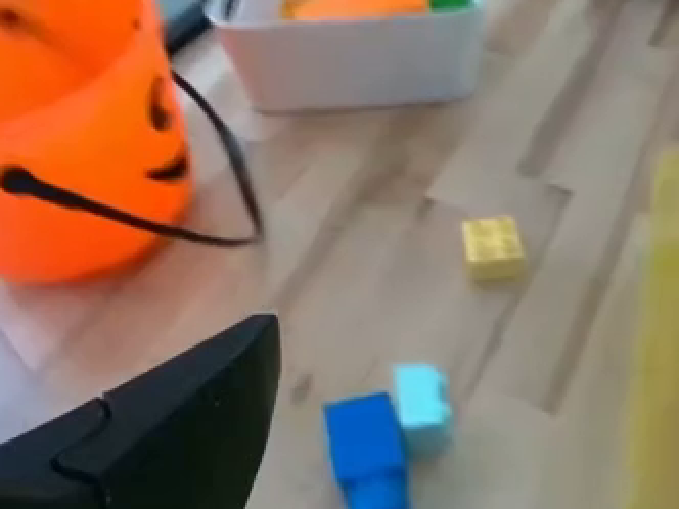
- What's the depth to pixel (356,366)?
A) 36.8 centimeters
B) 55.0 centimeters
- A)
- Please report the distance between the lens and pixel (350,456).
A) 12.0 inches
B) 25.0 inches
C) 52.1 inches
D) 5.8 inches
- A)
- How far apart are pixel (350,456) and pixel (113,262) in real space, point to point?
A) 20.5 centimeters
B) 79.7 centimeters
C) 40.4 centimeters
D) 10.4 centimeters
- A)
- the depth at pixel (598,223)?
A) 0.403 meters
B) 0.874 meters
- A)
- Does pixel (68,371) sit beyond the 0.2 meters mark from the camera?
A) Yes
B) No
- A)
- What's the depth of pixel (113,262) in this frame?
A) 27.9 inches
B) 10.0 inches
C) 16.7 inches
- C)
